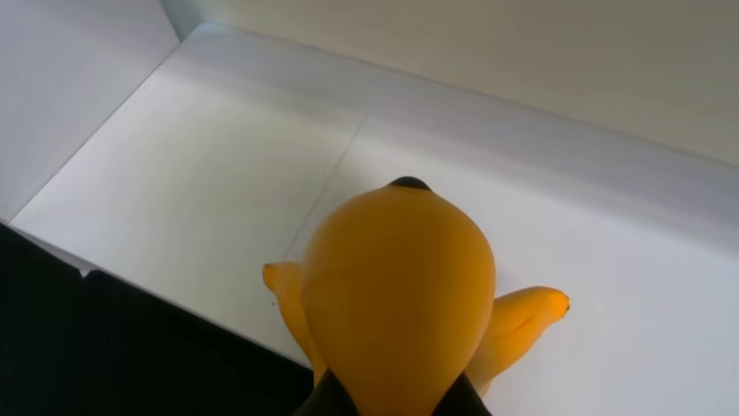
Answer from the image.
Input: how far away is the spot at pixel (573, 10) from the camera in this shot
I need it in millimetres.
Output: Around 216 mm.
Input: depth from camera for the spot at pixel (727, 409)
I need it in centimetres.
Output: 18.0 cm.
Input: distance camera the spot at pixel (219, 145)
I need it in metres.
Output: The camera is 0.275 m from the spot at pixel (219, 145).
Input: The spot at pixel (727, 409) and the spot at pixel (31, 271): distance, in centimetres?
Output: Somewhere around 45.3 cm.
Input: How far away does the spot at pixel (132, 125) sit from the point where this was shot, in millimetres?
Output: It's about 290 mm away.
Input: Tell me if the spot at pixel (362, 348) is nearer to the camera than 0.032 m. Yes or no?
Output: No.
